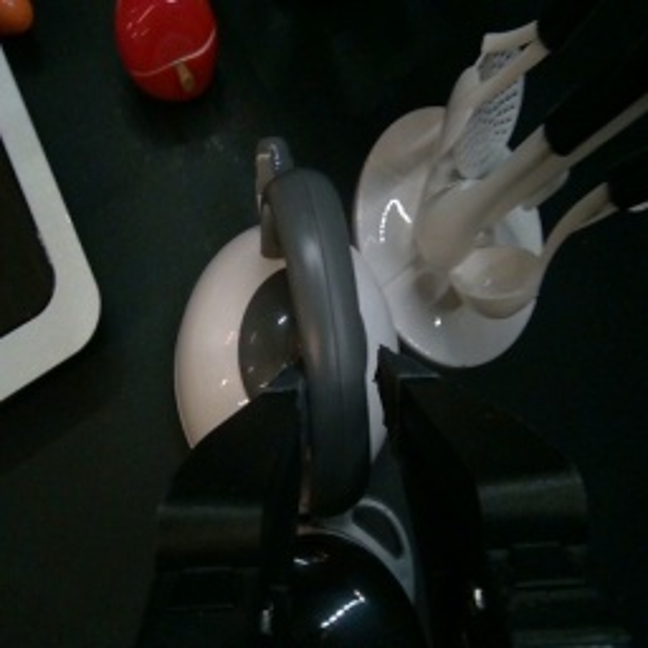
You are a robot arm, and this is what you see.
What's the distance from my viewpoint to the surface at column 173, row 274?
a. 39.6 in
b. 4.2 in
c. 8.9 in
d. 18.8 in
c.
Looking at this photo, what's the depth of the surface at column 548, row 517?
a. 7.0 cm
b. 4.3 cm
a.
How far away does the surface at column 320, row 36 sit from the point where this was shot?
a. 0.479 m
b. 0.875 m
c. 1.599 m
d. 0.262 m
d.
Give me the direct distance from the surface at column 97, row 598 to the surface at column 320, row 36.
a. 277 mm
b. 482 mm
a.
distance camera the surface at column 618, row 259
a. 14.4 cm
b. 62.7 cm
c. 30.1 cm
c.
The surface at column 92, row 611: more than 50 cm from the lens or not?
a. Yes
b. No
b.
